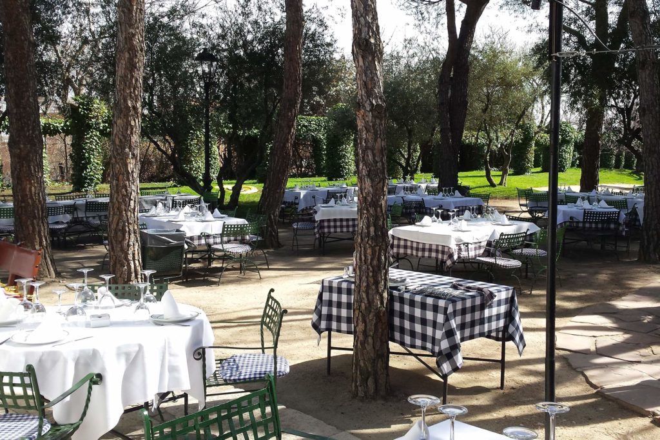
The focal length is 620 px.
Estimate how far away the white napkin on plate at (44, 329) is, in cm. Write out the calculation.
Edges: (27, 337), (65, 337)
Physical size: about 21.5 cm
Size in pixels = 65 - 27 = 38 px
Distance from the camera = focal length * physical size / size in pixels = 620 * 21.5 / 38 = 350.8 cm
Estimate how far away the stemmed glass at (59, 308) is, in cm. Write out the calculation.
Edges: (60, 288), (57, 313)
Physical size: about 16.4 cm
Size in pixels = sqrt((60 - 57)^2 + (313 - 288)^2) = 25 px
Distance from the camera = focal length * physical size / size in pixels = 620 * 16.4 / 25 = 406.7 cm
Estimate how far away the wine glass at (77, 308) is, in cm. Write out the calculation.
Edges: (75, 282), (75, 325)
Physical size: about 27.3 cm
Size in pixels = 325 - 282 = 43 px
Distance from the camera = focal length * physical size / size in pixels = 620 * 27.3 / 43 = 393.6 cm
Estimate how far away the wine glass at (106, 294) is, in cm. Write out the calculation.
Edges: (106, 273), (106, 307)
Physical size: about 22.6 cm
Size in pixels = 307 - 273 = 34 px
Distance from the camera = focal length * physical size / size in pixels = 620 * 22.6 / 34 = 412.1 cm
